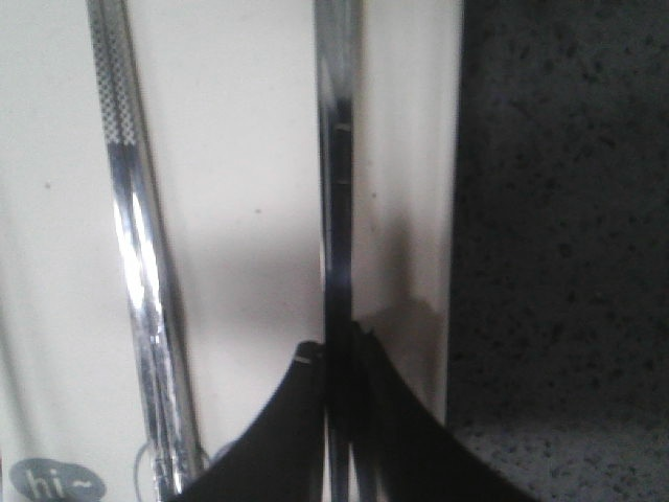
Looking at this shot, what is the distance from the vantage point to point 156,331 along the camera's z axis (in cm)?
13.7

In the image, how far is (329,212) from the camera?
0.384 feet

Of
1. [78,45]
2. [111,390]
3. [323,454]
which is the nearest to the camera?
[323,454]

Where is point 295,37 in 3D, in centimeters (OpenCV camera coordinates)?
(-0.8, -4.4, 11.2)

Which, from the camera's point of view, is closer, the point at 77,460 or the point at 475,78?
the point at 475,78

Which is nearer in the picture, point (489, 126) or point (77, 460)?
point (489, 126)

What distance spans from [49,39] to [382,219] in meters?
0.089

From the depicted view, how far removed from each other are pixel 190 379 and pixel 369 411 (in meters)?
0.069

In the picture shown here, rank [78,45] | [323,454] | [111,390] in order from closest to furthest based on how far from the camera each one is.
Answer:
[323,454], [78,45], [111,390]

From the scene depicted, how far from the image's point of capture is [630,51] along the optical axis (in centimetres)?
10.5

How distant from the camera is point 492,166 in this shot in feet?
0.376

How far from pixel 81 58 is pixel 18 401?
99 millimetres

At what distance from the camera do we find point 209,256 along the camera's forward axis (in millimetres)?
129

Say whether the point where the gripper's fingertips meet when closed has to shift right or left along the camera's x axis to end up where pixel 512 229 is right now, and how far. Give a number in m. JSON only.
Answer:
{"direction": "right", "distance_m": 0.038}

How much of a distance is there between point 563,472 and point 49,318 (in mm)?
140

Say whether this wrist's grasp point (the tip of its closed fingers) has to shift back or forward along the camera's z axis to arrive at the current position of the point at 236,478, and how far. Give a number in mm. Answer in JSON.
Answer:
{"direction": "back", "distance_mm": 50}

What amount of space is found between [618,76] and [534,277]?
45 millimetres

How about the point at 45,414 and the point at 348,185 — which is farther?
the point at 45,414

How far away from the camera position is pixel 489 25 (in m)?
0.108

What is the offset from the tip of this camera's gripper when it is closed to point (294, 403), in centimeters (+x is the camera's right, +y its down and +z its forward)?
(-0.9, -0.5, -3.0)

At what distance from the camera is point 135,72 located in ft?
0.397

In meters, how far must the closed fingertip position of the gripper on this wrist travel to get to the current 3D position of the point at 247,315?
0.031

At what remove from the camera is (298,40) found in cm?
11.2

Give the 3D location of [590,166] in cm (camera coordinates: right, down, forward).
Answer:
(5.6, -1.5, 11.1)

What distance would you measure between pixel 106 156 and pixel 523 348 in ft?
0.365

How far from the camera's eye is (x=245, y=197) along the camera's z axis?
12.4cm

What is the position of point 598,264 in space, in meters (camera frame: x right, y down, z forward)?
(0.060, 0.006, 0.116)
